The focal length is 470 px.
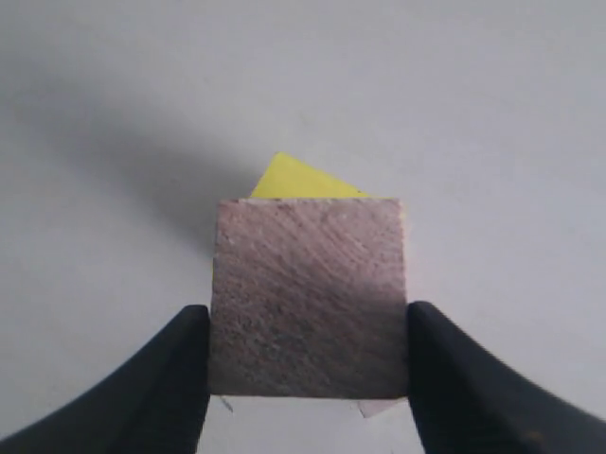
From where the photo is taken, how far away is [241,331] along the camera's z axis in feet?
0.364

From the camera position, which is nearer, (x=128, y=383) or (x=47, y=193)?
(x=128, y=383)

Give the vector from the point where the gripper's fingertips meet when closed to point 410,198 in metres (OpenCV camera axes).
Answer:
(0.078, -0.041, 0.220)

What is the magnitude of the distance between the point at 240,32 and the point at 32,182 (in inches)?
8.30

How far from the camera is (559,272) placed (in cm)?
31.5

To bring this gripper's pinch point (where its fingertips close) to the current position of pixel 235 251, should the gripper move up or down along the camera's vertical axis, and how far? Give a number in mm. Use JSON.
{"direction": "up", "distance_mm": 23}

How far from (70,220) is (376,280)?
1.095 ft

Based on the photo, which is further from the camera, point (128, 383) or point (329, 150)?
point (329, 150)

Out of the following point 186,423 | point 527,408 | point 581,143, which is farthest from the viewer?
point 581,143

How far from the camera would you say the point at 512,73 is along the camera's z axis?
13.71 inches

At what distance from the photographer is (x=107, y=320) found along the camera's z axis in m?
0.355

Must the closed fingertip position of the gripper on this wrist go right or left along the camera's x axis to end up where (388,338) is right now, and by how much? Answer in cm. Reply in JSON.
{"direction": "right", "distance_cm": 1.9}

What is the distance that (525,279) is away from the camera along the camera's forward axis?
1.041 feet

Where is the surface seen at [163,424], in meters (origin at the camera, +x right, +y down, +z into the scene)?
(-0.025, 0.038, 0.084)

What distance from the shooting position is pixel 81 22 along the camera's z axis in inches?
16.30

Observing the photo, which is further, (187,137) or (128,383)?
(187,137)

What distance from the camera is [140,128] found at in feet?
1.259

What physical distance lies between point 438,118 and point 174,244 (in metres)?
0.221

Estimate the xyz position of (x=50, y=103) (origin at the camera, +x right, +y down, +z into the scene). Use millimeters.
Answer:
(-213, -89, 401)

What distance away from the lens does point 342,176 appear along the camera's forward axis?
351 mm

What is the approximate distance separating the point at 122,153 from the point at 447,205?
258 mm

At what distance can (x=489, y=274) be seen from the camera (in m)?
0.321

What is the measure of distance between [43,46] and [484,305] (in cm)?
41.9

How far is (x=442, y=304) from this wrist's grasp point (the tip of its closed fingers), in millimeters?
225

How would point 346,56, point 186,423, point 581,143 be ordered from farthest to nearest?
point 346,56 → point 581,143 → point 186,423

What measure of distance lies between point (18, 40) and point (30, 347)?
0.267 meters

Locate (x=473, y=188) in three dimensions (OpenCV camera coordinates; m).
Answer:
(0.123, -0.014, 0.335)
